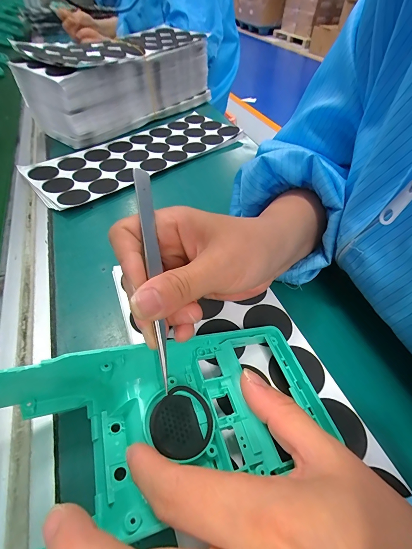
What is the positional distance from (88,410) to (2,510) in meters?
0.057

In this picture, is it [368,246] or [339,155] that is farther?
[339,155]

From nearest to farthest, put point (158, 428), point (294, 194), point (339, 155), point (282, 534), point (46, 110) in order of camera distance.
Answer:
point (282, 534)
point (158, 428)
point (294, 194)
point (339, 155)
point (46, 110)

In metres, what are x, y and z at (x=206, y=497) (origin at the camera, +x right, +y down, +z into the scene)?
(0.000, 0.076, 0.097)

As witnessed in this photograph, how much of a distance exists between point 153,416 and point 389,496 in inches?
4.22

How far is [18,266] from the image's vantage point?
253 millimetres

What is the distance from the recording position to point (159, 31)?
1.728 feet

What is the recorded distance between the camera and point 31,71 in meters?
0.356

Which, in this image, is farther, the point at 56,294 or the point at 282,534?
the point at 56,294

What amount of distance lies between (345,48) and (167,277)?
0.786 feet

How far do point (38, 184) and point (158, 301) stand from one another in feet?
0.935

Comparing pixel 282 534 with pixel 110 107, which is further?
pixel 110 107

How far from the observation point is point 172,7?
2.165 feet

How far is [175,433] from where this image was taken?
149 millimetres

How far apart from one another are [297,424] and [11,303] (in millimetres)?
229

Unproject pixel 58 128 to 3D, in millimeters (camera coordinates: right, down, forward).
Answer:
(-212, -209, 406)

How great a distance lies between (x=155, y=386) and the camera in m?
0.163

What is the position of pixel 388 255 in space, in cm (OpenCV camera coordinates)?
(11.0, -1.1, 17.0)

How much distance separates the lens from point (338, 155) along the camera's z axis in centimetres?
25.7

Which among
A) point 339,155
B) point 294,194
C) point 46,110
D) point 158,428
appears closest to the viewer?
point 158,428

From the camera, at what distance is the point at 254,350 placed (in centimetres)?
19.4

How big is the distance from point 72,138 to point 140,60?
0.153m

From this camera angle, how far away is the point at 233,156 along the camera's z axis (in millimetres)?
438
